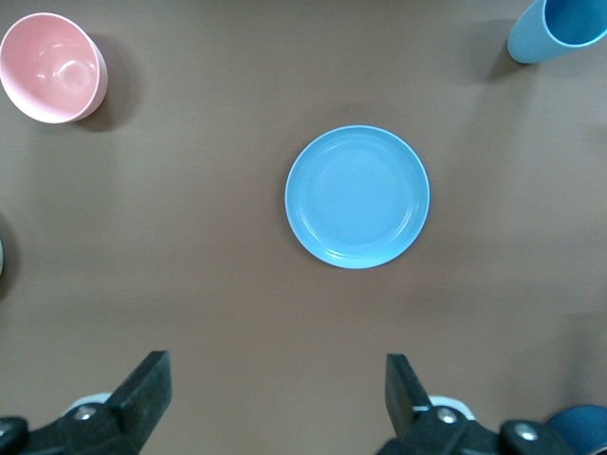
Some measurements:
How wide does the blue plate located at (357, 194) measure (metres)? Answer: 0.200
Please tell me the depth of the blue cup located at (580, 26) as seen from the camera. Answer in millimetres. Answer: 429
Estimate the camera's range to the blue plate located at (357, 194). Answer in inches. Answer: 20.7
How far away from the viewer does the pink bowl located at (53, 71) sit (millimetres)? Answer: 509
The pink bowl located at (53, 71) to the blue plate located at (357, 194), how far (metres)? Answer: 0.460
